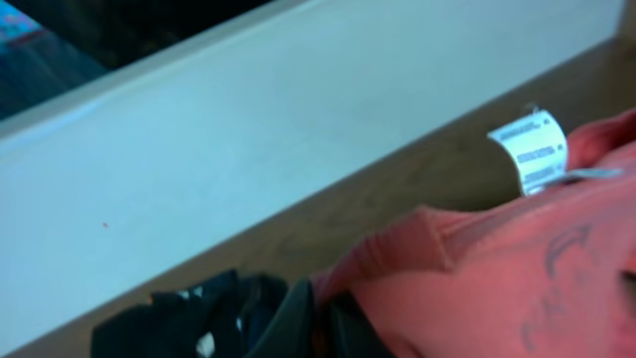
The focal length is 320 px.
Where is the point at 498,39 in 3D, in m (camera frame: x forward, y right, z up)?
(0.693, 0.386, 0.304)

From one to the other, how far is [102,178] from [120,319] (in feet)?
0.774

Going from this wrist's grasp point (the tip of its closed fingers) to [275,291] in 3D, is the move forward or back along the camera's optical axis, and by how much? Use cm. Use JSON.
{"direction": "forward", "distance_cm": 43.1}

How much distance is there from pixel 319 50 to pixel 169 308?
18.91 inches

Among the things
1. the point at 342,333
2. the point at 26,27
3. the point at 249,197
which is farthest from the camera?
the point at 249,197

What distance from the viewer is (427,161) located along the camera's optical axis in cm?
69.7

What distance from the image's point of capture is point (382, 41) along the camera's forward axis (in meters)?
0.597

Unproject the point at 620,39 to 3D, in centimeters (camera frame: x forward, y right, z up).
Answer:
(81.0, 76.0, 35.5)

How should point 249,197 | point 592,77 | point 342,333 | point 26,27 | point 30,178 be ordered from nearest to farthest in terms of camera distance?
point 342,333 < point 26,27 < point 30,178 < point 249,197 < point 592,77

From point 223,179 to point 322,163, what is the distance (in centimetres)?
20.8

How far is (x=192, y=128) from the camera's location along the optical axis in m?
0.554

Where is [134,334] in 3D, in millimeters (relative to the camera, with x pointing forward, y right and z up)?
(435, -253, -211)

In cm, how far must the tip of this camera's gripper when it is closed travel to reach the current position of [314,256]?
52.1

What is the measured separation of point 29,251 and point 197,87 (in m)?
0.418

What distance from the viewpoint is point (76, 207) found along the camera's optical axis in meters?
0.552

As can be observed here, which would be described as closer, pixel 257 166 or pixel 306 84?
pixel 306 84

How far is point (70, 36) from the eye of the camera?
0.483 m

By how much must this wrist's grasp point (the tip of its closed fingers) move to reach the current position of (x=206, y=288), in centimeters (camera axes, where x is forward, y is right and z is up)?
(43.5, -18.7, -14.6)

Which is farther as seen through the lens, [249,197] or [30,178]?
[249,197]

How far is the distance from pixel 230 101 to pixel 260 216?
0.265 m

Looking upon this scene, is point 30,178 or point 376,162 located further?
point 376,162

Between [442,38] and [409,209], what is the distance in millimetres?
347

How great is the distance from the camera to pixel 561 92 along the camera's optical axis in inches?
28.68

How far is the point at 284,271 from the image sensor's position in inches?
23.53

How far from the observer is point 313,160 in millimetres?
682

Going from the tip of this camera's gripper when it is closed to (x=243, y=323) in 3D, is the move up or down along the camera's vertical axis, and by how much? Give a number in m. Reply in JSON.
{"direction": "down", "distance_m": 0.171}

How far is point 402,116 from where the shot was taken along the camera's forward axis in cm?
70.7
